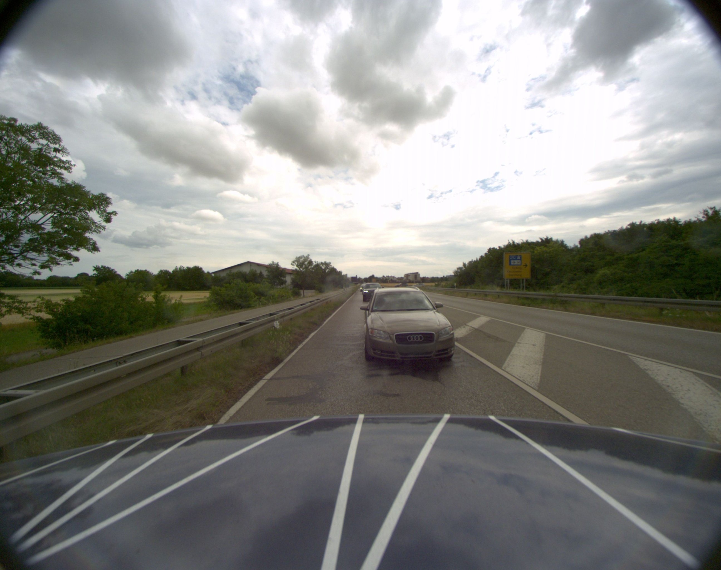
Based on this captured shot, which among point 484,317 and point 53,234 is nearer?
point 53,234

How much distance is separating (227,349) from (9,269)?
6.87m

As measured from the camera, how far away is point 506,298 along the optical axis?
58.6 ft

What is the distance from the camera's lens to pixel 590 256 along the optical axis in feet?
75.5

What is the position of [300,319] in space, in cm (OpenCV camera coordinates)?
(-254, 129, 1052)

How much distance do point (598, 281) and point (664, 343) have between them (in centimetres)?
1784

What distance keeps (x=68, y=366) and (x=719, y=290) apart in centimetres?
2718

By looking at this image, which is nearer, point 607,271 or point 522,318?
point 522,318

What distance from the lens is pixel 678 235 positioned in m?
19.1

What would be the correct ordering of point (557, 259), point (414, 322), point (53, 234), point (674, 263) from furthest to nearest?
point (557, 259) → point (674, 263) → point (53, 234) → point (414, 322)

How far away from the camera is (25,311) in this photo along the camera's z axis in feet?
23.5

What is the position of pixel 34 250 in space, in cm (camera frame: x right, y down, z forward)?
(-912, -103, 704)

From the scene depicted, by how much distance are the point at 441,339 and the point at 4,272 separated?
39.7 ft

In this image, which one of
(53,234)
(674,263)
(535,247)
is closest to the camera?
(53,234)

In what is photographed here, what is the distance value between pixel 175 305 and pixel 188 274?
75849 millimetres

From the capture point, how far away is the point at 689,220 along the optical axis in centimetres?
2077

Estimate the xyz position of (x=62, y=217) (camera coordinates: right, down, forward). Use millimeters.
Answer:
(-7897, -1843, 6684)

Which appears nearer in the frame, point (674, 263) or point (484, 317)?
point (484, 317)

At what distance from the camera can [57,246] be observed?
22.3 ft

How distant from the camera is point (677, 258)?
17.0 metres

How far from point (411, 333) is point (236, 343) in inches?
138

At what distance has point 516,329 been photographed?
335 inches

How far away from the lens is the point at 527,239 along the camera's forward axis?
110ft
